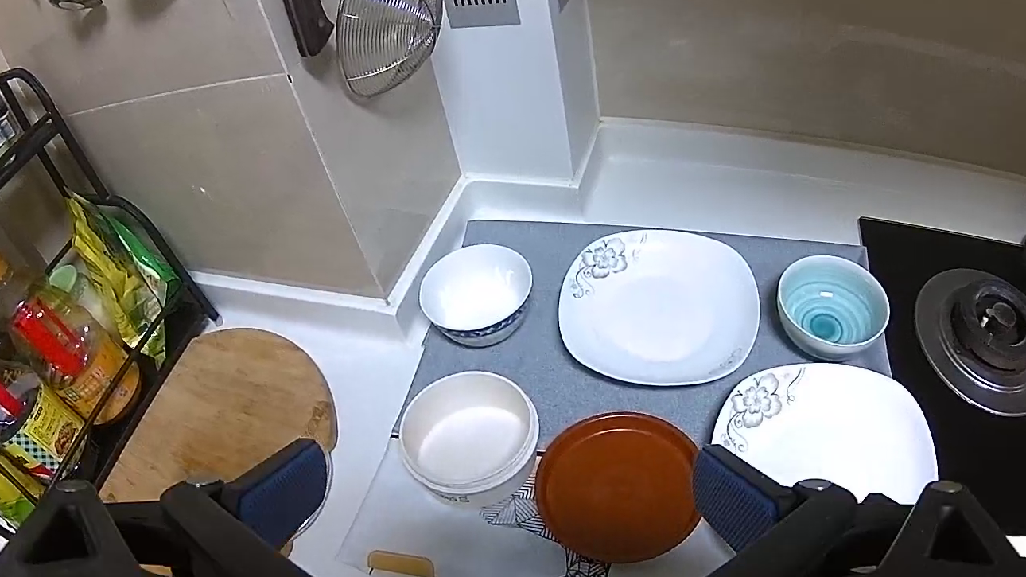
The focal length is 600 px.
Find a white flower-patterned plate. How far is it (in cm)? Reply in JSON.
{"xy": [655, 308], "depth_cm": 60.6}
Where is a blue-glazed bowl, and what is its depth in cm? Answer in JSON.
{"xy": [832, 304], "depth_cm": 57.0}
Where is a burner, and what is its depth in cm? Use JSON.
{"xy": [986, 340], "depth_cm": 46.9}
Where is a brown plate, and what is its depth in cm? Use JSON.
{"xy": [615, 477], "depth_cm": 49.8}
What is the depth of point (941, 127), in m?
0.601
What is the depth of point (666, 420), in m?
0.527
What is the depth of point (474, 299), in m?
0.632
